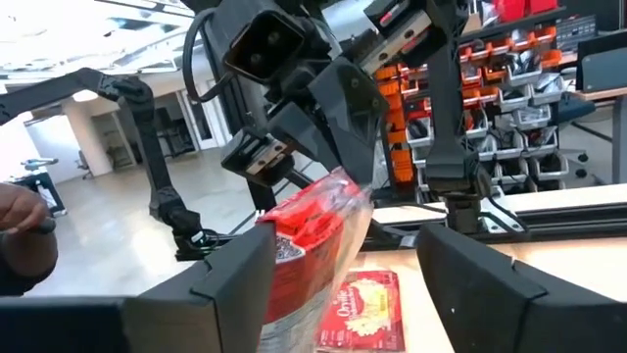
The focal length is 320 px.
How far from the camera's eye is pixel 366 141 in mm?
190

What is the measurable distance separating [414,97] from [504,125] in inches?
21.85

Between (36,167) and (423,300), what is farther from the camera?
(36,167)

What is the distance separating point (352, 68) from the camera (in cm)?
19.1

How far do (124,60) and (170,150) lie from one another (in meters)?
1.54

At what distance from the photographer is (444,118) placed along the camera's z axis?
0.49 m

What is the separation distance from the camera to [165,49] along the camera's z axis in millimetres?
4872

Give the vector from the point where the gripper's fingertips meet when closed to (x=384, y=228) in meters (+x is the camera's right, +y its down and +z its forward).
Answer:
(0.114, 0.072, 0.456)

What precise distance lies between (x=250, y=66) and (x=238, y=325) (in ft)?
0.57

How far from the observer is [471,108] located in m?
1.89

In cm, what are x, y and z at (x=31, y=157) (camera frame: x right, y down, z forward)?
(-417.5, -30.4, 461.0)

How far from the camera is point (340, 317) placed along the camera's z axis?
0.42m

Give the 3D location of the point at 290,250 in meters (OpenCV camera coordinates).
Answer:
(-0.008, 0.025, 0.109)

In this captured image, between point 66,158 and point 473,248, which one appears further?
point 66,158

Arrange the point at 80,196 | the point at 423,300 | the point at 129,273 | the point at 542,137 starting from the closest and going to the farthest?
the point at 423,300, the point at 542,137, the point at 129,273, the point at 80,196

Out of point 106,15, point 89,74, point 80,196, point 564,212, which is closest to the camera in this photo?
point 564,212

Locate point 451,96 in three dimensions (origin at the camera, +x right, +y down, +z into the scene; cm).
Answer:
(20.5, -12.2, 47.3)

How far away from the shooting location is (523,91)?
1733mm

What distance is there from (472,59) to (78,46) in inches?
197.98

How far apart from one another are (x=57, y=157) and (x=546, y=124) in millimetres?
6111

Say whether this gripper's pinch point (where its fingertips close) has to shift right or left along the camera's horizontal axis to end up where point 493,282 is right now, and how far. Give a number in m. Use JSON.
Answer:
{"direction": "right", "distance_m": 0.027}

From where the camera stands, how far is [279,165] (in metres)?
0.27

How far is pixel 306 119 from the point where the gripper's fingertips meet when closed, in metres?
0.11

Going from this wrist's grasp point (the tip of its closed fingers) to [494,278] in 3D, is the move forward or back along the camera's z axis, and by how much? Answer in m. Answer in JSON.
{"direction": "back", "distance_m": 0.043}

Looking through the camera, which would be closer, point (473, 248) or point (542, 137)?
point (473, 248)

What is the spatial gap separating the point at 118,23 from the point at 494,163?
4666 mm

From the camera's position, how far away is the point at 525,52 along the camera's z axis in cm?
167.9
